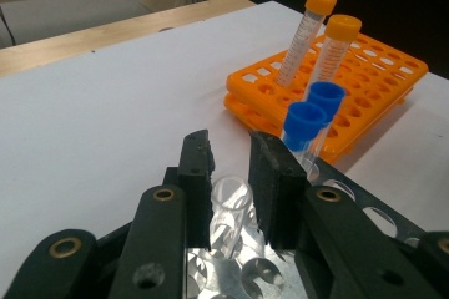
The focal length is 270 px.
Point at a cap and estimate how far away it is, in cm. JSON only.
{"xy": [344, 25], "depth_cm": 17.4}
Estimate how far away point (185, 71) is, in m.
0.348
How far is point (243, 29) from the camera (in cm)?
44.9
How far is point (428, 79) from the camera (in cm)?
40.0
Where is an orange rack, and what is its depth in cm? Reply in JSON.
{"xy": [379, 72], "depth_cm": 30.1}
